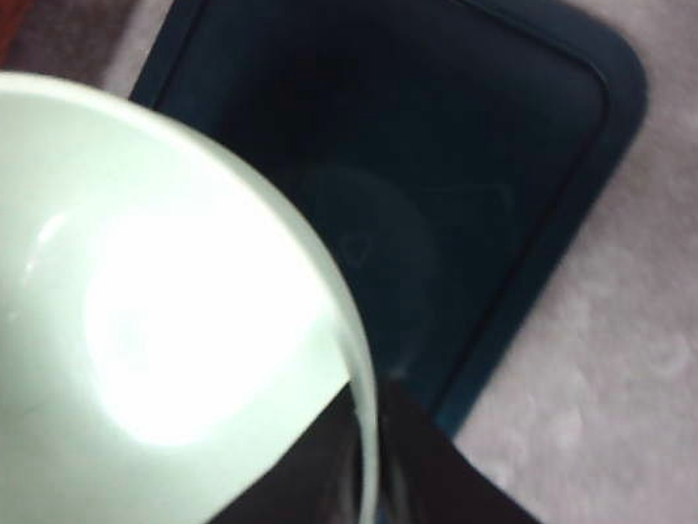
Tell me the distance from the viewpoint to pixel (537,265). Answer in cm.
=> About 19.2 cm.
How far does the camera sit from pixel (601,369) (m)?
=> The depth is 0.197 m.
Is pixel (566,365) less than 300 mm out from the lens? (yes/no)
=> Yes.
